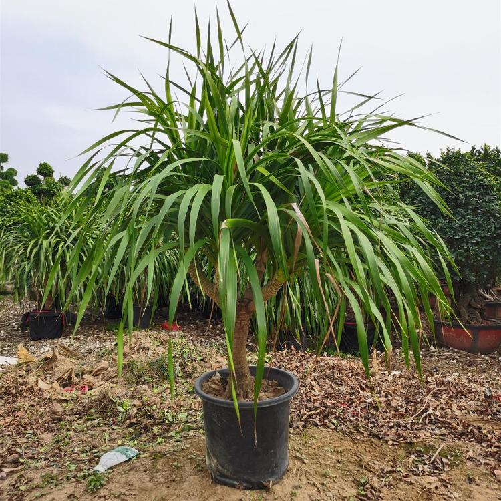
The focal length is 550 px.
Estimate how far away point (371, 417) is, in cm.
254.8
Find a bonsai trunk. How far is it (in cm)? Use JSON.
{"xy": [241, 323], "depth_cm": 197.5}
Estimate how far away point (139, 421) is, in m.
2.532
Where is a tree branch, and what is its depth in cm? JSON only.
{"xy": [204, 282], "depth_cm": 196.7}
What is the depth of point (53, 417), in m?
2.609
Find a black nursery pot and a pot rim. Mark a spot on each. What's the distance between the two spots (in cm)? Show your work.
Black nursery pot: at (242, 445), depth ≈ 188.9 cm
Pot rim: at (246, 404), depth ≈ 183.3 cm
Gap in the image plane ≈ 15.5 cm
Depth gap = 188.9 - 183.3 = 5.6 cm
Straight-line distance = √(gap in the image plane² + depth gap²) = √(15.5² + 5.6²) = 16.5 cm
